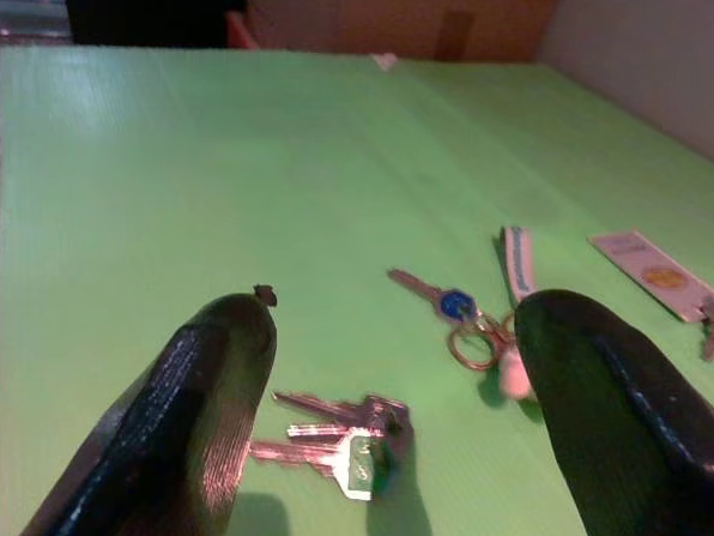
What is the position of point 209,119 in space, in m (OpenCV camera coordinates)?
(-0.108, -0.108, 0.352)

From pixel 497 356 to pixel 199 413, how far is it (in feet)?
0.609

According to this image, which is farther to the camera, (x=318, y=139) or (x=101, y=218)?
(x=318, y=139)

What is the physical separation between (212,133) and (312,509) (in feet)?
0.860

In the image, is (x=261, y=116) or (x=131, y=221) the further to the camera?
(x=261, y=116)

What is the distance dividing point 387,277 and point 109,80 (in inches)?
11.00

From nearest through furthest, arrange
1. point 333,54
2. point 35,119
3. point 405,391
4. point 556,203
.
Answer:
point 405,391 < point 35,119 < point 556,203 < point 333,54

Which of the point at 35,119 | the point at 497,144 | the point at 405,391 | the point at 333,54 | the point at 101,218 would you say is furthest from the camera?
the point at 333,54

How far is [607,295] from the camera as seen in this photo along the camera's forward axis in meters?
0.288

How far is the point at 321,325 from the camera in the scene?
0.223 metres

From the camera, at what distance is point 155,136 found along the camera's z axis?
0.322 m

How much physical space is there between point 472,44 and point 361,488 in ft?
2.050

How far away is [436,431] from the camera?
19.4 centimetres

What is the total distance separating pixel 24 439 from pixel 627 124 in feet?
2.036

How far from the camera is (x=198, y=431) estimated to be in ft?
0.208

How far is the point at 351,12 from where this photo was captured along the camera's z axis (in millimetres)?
541

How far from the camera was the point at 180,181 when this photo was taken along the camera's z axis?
287mm

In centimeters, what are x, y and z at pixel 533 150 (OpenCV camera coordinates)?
(15.9, -10.6, 43.3)

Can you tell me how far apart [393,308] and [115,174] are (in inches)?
7.09

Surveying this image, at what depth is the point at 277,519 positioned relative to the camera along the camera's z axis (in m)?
0.157

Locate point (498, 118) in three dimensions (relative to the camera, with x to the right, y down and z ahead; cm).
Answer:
(14.2, -14.9, 47.9)

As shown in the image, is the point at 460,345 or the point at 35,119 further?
the point at 35,119

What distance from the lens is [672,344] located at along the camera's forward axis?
0.266 m
